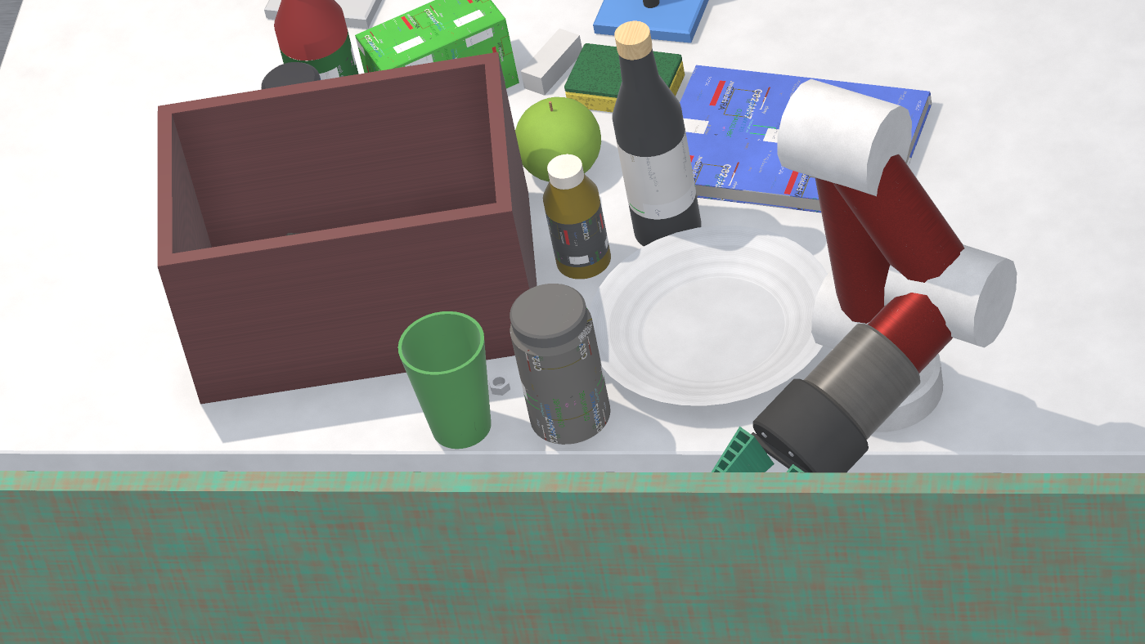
sensor-to-pixel (x=660, y=215) distance ... 3.50 m.
distance from camera to the nut seen at (x=499, y=381) ... 3.44 m.
estimated depth of the plate seen at (x=708, y=315) ... 3.46 m.
measured distance the nut seen at (x=499, y=381) to the block seen at (x=551, y=61) ... 0.38 m.
